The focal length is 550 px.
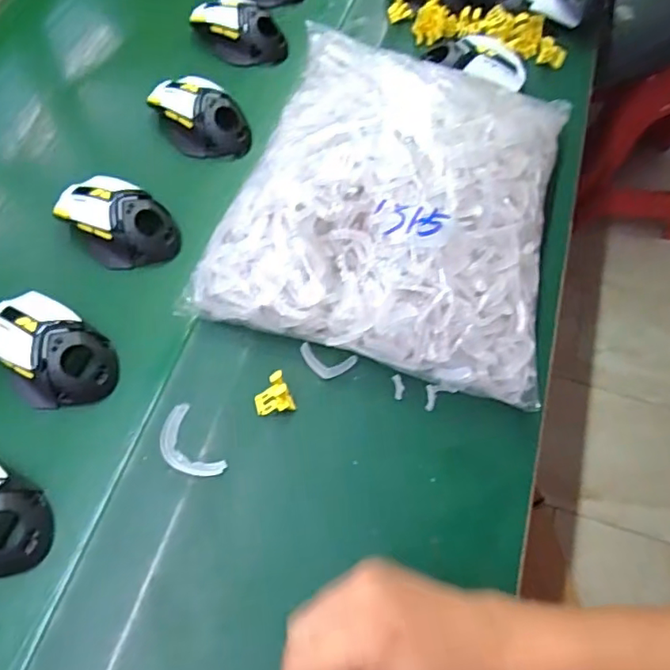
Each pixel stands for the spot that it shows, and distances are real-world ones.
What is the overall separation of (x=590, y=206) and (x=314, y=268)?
1.207 meters

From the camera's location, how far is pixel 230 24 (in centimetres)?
61.9

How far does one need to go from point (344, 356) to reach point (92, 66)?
1.850 ft

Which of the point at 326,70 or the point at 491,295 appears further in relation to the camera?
the point at 326,70

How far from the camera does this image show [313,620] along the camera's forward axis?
316mm

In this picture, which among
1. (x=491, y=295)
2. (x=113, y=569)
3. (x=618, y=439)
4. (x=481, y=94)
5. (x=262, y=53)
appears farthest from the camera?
(x=618, y=439)

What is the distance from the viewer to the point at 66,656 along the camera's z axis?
1.190 ft

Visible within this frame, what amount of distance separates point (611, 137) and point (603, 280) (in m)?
0.342

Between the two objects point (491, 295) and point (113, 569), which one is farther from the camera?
point (491, 295)

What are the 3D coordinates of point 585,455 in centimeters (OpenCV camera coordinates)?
(52.1, 25.1, 114.8)

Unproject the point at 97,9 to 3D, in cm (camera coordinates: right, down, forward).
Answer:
(-31.5, -43.1, 73.0)

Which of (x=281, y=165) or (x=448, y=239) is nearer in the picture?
(x=448, y=239)

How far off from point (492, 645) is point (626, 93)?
1313mm

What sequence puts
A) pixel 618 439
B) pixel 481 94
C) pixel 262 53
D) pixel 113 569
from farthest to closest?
pixel 618 439
pixel 262 53
pixel 481 94
pixel 113 569

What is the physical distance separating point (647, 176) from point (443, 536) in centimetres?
168.8

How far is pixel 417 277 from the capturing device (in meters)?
0.429

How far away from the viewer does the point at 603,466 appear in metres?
1.134

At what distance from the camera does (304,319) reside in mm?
440

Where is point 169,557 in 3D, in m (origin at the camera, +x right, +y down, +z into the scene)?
(-0.116, 0.157, 0.389)

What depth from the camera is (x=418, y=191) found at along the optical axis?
0.447 m

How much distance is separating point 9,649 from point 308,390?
0.269 m

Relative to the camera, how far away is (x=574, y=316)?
1368mm

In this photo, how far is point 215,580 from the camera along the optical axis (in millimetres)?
386
